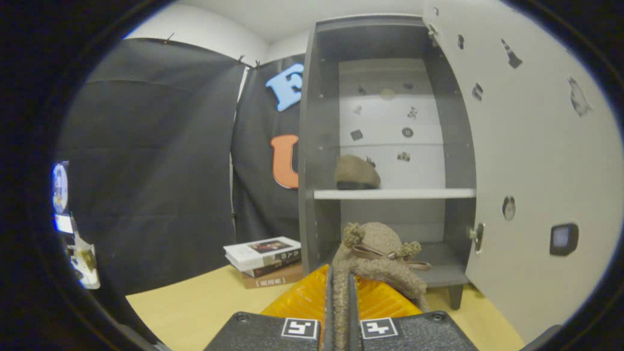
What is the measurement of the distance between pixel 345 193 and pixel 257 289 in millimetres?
436

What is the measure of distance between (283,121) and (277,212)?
54.3 centimetres

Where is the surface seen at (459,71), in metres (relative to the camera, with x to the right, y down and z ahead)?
(0.287, -0.264, 0.266)

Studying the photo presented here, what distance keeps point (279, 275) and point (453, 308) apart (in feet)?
1.669

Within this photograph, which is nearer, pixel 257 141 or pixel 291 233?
pixel 291 233

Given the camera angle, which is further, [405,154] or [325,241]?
[405,154]

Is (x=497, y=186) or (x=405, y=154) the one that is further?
(x=405, y=154)

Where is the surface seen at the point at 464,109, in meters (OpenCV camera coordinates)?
(0.329, -0.186, 0.321)

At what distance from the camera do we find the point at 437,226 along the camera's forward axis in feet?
1.648

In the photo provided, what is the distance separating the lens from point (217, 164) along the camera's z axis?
39.98 inches

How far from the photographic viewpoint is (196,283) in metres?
0.483

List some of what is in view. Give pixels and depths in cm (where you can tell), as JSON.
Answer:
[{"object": "ribbon bow", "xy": [363, 250]}, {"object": "shoe cabinet", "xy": [389, 152], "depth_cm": 61.6}]

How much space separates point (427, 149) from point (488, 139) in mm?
359

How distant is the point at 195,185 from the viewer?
0.911 metres

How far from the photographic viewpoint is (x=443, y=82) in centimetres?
42.5

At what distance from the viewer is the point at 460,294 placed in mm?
255

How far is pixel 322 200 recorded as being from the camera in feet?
1.569

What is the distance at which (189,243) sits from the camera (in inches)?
32.62
